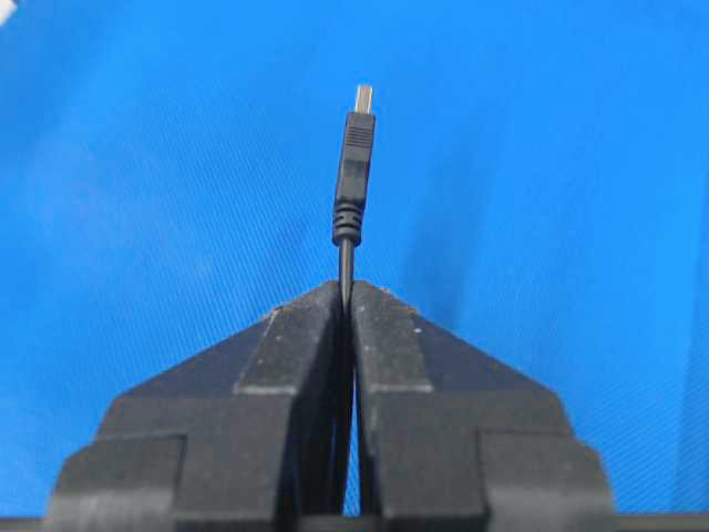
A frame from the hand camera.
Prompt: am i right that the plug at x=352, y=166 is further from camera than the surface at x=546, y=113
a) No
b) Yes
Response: a) No

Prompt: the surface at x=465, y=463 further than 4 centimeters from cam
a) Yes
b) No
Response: a) Yes

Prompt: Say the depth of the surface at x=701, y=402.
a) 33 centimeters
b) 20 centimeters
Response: b) 20 centimeters

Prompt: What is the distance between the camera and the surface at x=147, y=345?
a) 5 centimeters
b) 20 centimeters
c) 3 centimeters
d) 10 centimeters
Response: b) 20 centimeters

